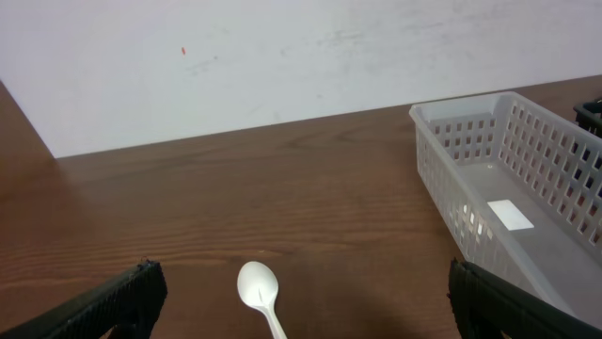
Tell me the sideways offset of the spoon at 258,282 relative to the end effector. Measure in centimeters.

Around 4.3 cm left.

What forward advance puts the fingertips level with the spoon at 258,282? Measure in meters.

0.146 m from the fingertips.

